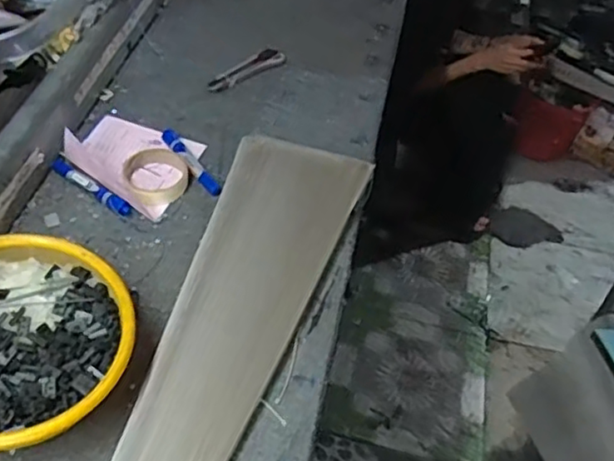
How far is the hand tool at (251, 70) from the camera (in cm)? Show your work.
Edge pixels: (206, 87), (283, 53)
True size across the view ≈ 13.4 cm
Size in the image = √((283 - 206)² + (87 - 53)²) = 84 px
Focal length ≈ 640 px
Distance from the camera = focal length × true size / size in the image = 640 × 13.4 / 84 = 102.1 cm
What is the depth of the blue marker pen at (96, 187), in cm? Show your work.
Edge pixels: (53, 161), (130, 214)
True size across the view ≈ 12.5 cm
Size in the image = √((130 - 53)² + (214 - 161)²) = 93 px
Distance from the camera = focal length × true size / size in the image = 640 × 12.5 / 93 = 86.0 cm
